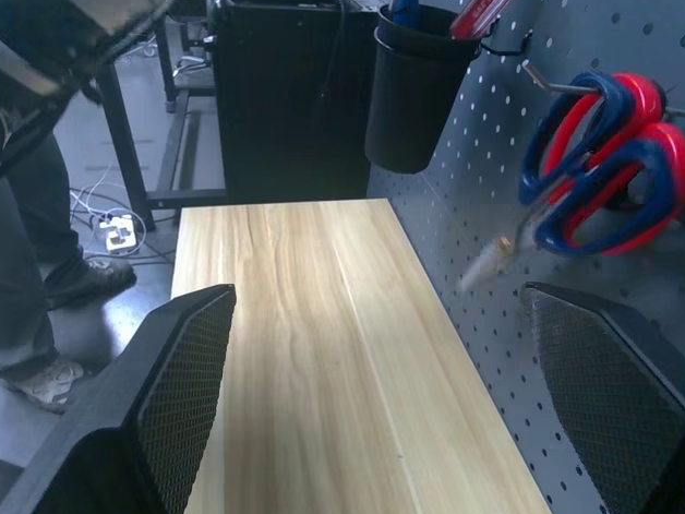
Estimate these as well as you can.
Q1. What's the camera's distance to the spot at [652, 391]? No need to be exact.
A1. 6 centimetres.

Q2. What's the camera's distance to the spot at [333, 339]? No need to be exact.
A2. 43 centimetres.

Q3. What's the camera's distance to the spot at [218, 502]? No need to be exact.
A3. 30 centimetres.

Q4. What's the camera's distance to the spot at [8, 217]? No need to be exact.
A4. 78 centimetres.

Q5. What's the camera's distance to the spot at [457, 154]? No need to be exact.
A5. 42 centimetres.

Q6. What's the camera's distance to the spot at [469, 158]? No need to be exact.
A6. 40 centimetres.

